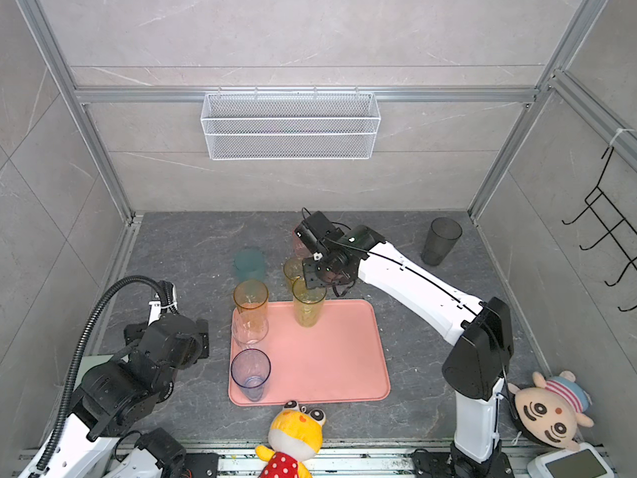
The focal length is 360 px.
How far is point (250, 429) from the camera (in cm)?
80.7
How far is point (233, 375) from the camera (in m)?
0.742
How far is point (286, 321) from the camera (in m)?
0.967
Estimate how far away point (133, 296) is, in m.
1.032
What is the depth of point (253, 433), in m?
0.802
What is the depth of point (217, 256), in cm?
112.0
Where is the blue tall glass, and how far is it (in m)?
(252, 371), 0.795 m
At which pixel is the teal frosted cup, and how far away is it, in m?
(245, 261), 0.977 m
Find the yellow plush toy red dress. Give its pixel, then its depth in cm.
(295, 434), 72.7 cm
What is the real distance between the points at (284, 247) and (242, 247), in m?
0.134
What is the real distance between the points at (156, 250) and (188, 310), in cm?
25.5
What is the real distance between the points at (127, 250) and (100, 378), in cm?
77.5
